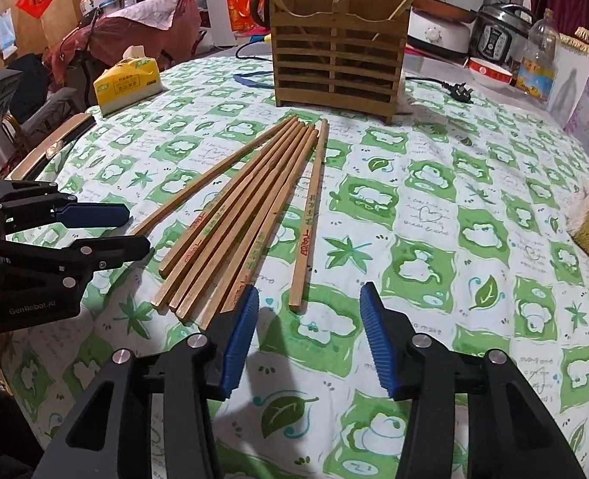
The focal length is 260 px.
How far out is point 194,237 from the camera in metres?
0.160

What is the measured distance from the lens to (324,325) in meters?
0.125

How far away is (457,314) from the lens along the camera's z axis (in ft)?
0.393

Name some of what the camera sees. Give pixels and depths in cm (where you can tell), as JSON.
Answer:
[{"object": "chopsticks", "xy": [241, 218], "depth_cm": 16.6}, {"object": "bottle", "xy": [537, 56]}]

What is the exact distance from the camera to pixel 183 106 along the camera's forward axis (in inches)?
11.92

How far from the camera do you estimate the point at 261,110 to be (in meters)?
0.278

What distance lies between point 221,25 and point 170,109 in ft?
8.349

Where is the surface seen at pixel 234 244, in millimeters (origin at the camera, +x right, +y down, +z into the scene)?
(-36, 3, 157)

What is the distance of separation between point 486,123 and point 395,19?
0.205m

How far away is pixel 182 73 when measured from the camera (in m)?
0.442

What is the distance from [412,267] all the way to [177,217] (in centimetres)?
15.8

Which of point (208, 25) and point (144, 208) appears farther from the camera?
point (208, 25)

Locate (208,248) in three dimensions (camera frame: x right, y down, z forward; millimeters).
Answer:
(-51, 6, 151)

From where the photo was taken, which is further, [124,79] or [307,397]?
[124,79]

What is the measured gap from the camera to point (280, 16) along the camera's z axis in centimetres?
20.2

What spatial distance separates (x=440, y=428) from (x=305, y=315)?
0.304ft

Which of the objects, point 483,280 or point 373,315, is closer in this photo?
point 373,315

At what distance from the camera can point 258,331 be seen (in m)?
0.124
